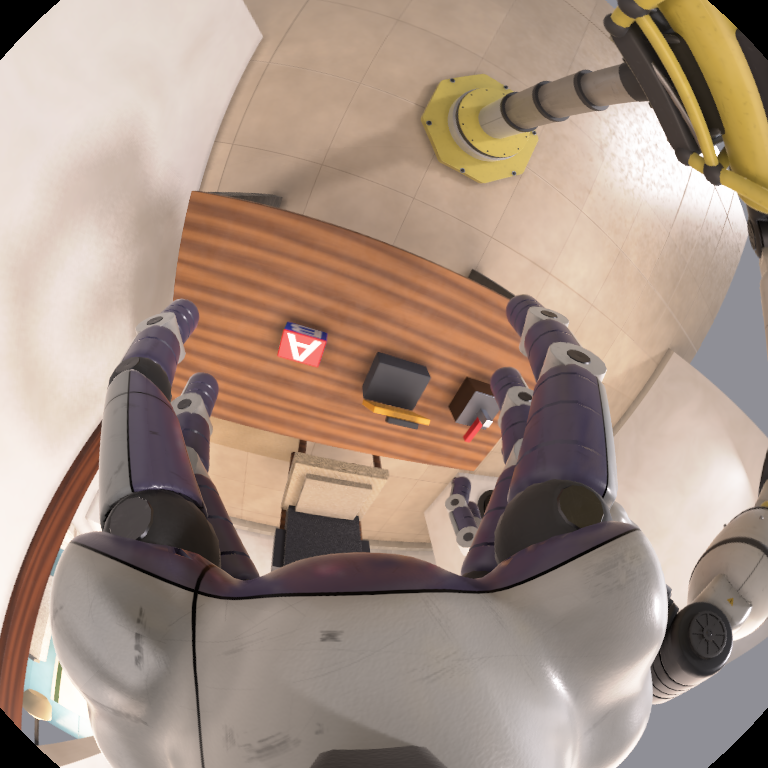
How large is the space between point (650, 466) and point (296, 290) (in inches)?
120.06

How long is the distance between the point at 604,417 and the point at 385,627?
0.290ft

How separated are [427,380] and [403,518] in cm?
230.0

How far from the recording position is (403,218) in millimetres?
1275

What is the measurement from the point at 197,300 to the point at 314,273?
1.040 feet

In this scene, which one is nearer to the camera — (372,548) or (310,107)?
(310,107)

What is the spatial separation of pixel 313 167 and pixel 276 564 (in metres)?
1.930

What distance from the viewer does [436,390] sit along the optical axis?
0.903m

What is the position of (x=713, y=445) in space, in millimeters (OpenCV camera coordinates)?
(2661, 497, 1352)

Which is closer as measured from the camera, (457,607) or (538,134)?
(457,607)

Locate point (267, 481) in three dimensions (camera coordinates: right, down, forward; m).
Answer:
(-0.921, 0.770, 2.187)

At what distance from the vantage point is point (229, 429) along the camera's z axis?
1.839 metres

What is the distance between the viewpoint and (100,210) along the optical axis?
0.484m

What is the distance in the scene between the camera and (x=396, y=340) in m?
0.793

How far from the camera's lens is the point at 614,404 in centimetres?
223.1

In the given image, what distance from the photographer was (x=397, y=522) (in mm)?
2733

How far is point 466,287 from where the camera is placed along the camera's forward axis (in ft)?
2.389

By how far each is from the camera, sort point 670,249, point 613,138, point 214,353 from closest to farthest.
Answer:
point 214,353 < point 613,138 < point 670,249

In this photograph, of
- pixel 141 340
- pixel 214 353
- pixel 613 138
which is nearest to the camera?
pixel 141 340

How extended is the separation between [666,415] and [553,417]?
3.086 metres

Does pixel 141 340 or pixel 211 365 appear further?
pixel 211 365

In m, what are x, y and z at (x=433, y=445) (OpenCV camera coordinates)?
(0.174, 0.216, 1.039)

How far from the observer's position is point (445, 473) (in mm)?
2366
